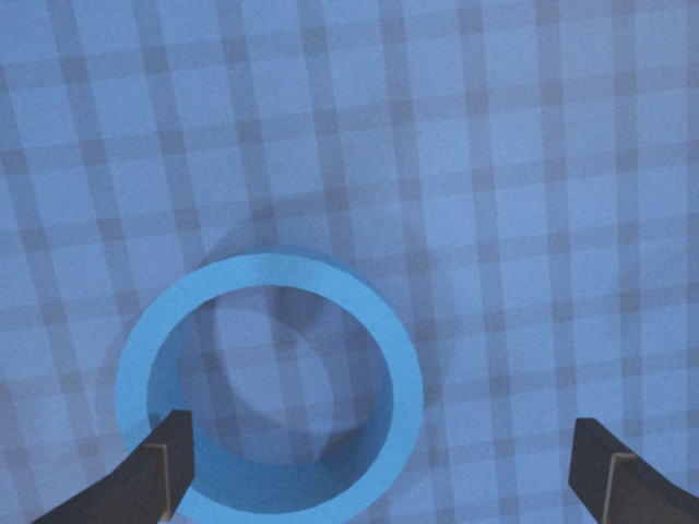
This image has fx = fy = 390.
### If I want the fingers aimed exactly at the roll of tape at (255,483), how do I shift them without going forward?
4.3 centimetres to the left, 3.2 centimetres down.

### offset fingertips→the surface at (296,522), gripper frame, all three axes
2.6 centimetres to the left, 3.7 centimetres down, 1.4 centimetres forward.

### Could you tell me how far to the left or right the surface at (31,194) is from the fingers?
11.6 centimetres to the left.

### For the TCP to reach the surface at (460,465), what translation is needed in the TCP frame?
3.4 centimetres to the right, 3.6 centimetres down, 4.1 centimetres forward.

### How far in front of the end effector tip, along its axis, is the surface at (31,194)?
3.5 centimetres.

### How far ahead of your fingertips is the roll of tape at (255,483), counting only the way the gripper faces?
2.6 centimetres.

### As viewed from the wrist camera, by how much is the surface at (31,194) above or below the gripper's line?
6.9 centimetres up.

